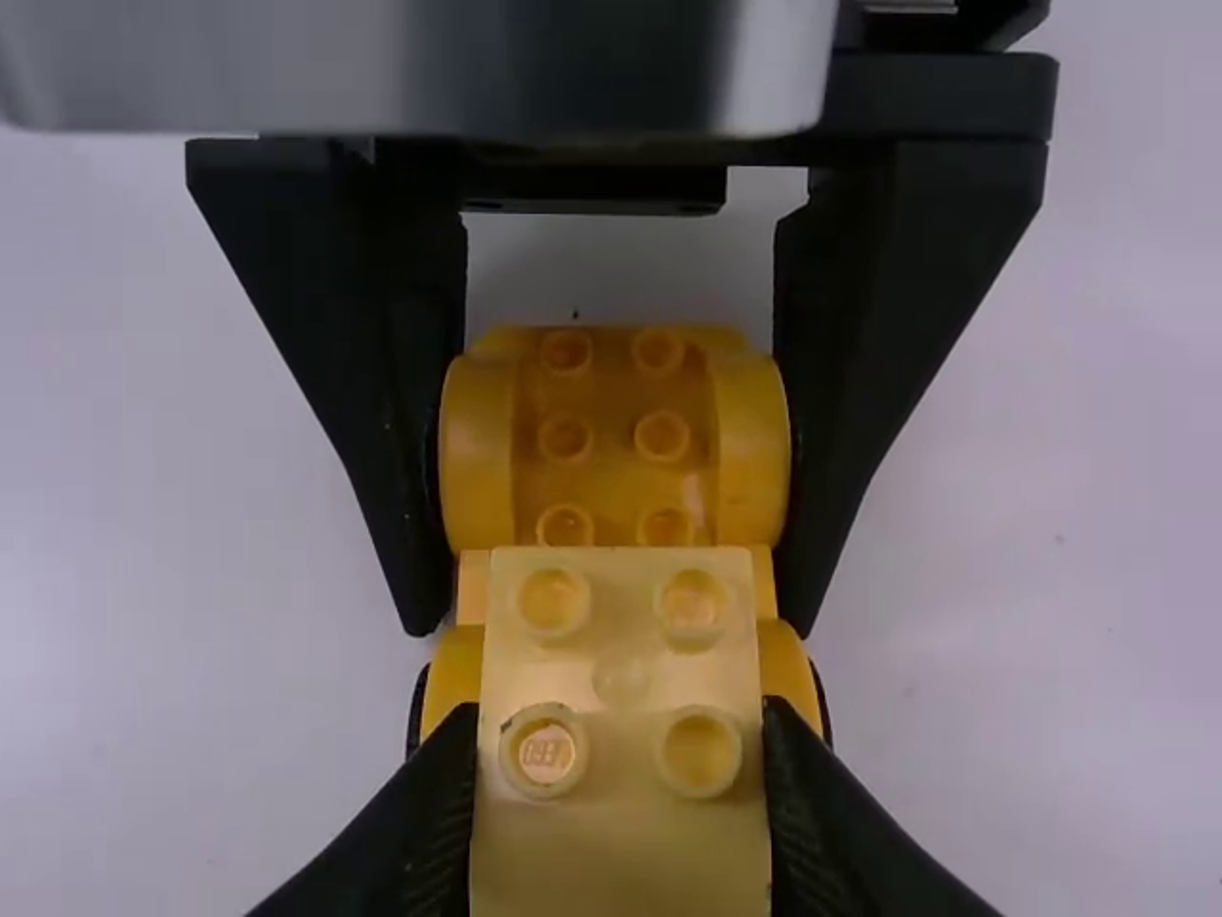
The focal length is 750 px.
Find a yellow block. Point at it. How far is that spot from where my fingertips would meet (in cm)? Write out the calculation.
Where the fingertips would meet: pixel (618, 742), depth ~ 9.5 cm
Yellow block: pixel (621, 755), depth ~ 8.1 cm
Forward = object depth - fingertip depth = 8.1 - 9.5 = -1.4 cm
Right of the fingertips ~ 0.0 cm
Down from the fingertips ~ -0.4 cm
Straight-line distance = sqrt(forward**2 + right**2 + down**2) = sqrt((-1.4)**2 + 0.0**2 + (-0.4)**2) = 1.5 cm
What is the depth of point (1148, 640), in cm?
13.6
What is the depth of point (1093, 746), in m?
0.129
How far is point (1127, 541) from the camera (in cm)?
14.3
